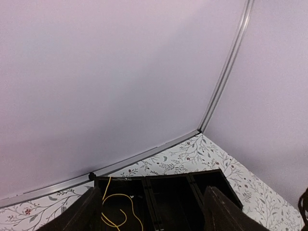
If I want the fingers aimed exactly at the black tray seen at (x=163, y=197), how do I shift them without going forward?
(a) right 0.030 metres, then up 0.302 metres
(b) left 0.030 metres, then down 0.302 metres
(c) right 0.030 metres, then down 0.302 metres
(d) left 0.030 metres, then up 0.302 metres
(c)
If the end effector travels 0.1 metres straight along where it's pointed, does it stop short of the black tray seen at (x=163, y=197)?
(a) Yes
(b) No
(a)
